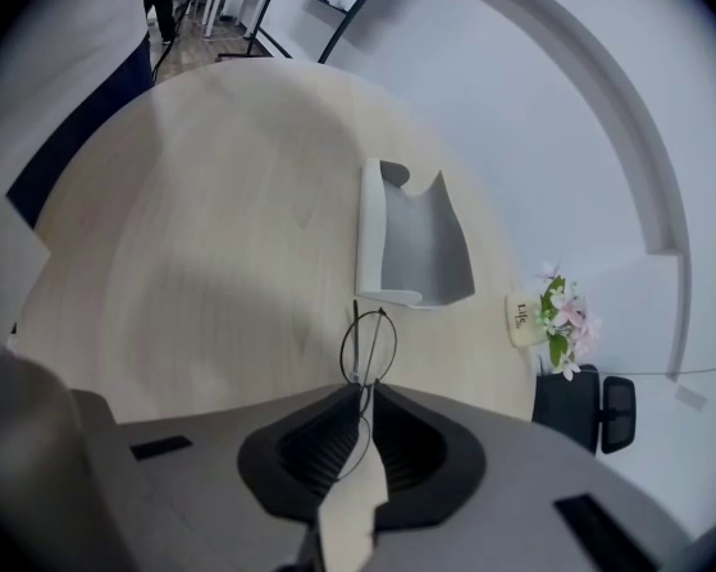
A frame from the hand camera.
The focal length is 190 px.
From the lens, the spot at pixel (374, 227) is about 6.6 inches away.
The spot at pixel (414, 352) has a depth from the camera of 6.9 inches.
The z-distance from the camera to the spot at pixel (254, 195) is 5.1 inches.
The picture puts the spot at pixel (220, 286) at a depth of 4.1 inches.
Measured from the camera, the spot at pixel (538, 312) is 11.2 inches away.
